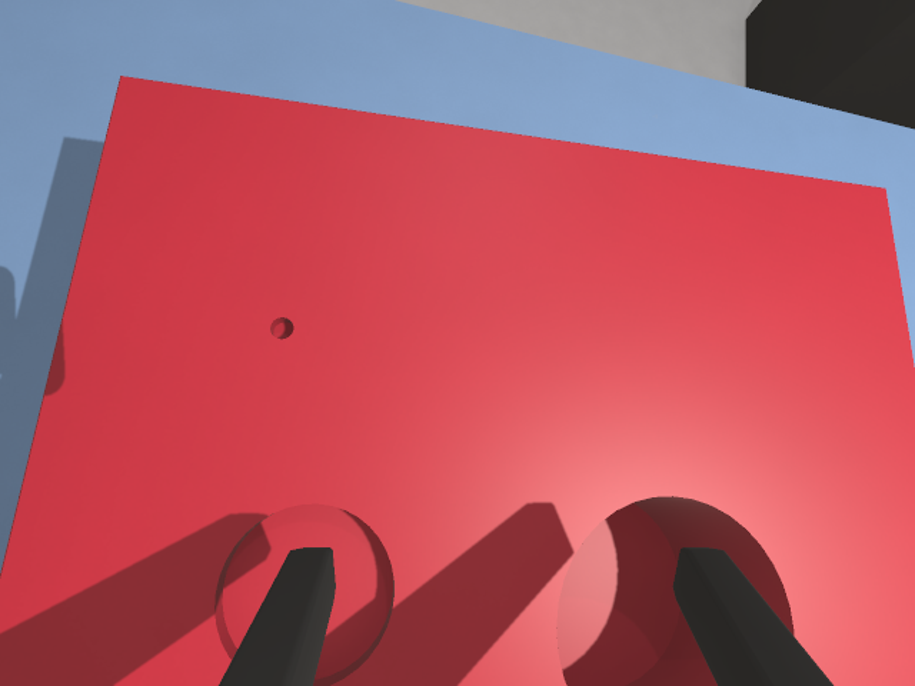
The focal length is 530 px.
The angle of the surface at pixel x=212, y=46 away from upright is 90 deg.
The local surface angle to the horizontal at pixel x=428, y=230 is 0 deg.
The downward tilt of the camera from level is 74 deg.
